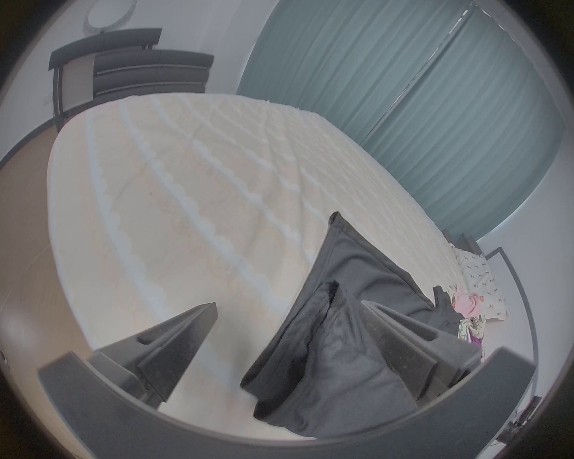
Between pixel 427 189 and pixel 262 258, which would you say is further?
pixel 427 189

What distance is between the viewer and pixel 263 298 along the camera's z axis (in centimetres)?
13.5

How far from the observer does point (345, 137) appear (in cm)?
92.8

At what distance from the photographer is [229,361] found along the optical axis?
0.304ft

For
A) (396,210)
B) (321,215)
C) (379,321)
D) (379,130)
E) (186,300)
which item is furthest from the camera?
(379,130)

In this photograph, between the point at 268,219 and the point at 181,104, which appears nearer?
the point at 268,219

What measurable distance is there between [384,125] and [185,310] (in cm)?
169.1

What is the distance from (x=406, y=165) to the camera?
3.795 feet

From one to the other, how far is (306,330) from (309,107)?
181.4 cm

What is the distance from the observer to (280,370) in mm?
96

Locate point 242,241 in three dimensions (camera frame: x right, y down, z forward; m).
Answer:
(-0.045, 0.012, 0.159)

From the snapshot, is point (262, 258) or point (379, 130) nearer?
point (262, 258)

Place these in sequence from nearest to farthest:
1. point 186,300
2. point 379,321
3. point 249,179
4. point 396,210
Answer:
point 379,321, point 186,300, point 249,179, point 396,210

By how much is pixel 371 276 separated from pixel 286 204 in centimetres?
16.6

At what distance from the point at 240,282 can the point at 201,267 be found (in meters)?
0.037

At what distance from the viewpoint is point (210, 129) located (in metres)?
0.257

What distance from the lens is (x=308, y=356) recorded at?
0.371 ft

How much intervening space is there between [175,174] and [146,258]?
112 millimetres

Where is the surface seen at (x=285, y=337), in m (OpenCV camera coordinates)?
(0.000, 0.093, 0.118)

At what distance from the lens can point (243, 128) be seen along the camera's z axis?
0.319 meters

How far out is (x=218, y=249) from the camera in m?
0.142

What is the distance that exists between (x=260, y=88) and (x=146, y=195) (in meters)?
2.100

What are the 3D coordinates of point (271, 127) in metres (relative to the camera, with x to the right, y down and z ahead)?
(-0.043, -0.289, 0.390)
